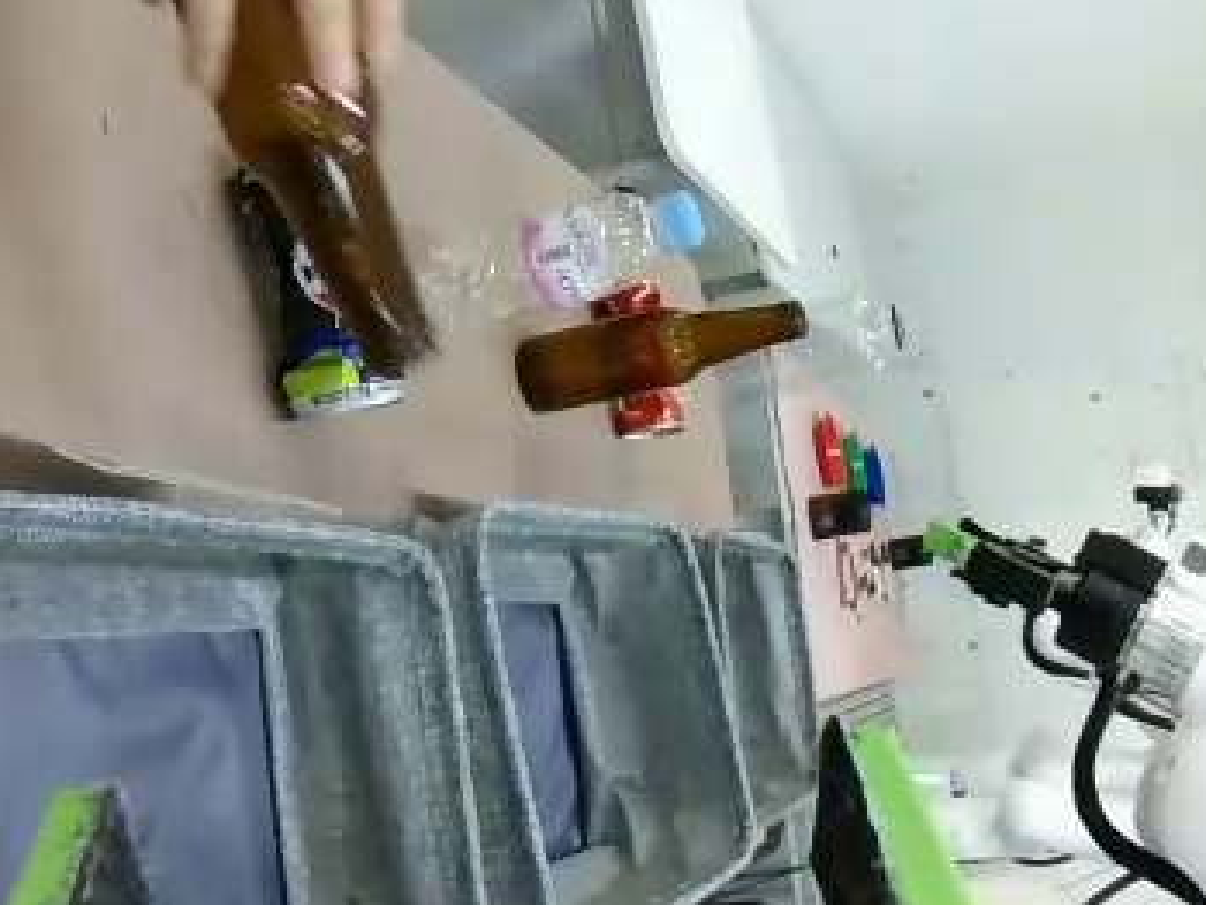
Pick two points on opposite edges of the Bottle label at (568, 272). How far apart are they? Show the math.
True size ~ 5.5 cm
Edge pixels: (561, 210), (573, 306)
Apparent size = sqrt((573 - 561)**2 + (306 - 210)**2) = 97 px
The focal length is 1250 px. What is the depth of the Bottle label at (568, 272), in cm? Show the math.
Distance = focal length * true size / apparent size = 1250 * 5.5 / 97 = 70.9 cm
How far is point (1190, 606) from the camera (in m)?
0.745
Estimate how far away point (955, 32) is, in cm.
270.1
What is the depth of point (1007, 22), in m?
2.647
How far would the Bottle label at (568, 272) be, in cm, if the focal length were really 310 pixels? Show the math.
Distance = focal length * true size / apparent size = 310 * 5.5 / 97 = 17.6 cm
